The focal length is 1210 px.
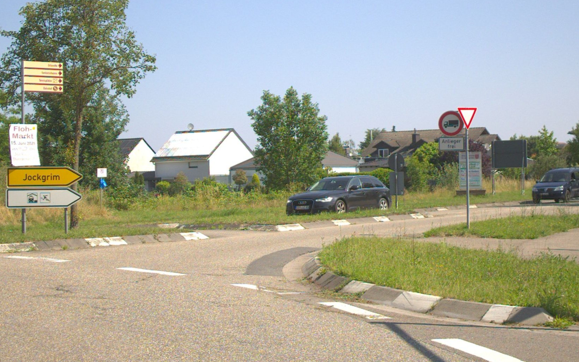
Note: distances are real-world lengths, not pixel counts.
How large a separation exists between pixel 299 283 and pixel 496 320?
16.1 feet

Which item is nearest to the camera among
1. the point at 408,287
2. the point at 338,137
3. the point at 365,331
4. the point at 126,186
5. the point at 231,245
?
the point at 365,331

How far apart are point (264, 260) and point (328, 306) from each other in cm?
717

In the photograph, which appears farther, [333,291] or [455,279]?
[333,291]

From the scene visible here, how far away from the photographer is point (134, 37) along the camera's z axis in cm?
2530

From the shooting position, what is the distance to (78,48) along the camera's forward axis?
2568 cm

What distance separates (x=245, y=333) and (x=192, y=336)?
0.54 meters

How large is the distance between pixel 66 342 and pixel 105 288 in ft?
14.6

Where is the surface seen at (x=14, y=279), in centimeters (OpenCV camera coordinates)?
(-366, 130, 1604)

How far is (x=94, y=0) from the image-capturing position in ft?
82.6

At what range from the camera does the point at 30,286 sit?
15055 millimetres

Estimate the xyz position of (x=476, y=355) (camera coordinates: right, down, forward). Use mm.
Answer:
(1517, 1410, 9812)

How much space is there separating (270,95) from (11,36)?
1457 inches

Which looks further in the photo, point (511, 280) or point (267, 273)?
point (267, 273)

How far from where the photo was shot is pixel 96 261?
19.3 m

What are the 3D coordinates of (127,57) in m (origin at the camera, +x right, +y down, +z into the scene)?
(-3.38, -2.56, 25.11)

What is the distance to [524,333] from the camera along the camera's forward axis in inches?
445

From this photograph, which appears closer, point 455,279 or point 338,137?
point 455,279

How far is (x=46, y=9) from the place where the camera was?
85.2ft

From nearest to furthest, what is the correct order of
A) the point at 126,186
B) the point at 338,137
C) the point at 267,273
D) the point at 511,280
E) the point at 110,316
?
the point at 110,316
the point at 511,280
the point at 267,273
the point at 126,186
the point at 338,137

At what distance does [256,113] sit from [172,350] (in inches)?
2078

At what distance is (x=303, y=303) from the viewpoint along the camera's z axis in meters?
13.6

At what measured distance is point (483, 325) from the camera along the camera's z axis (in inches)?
468
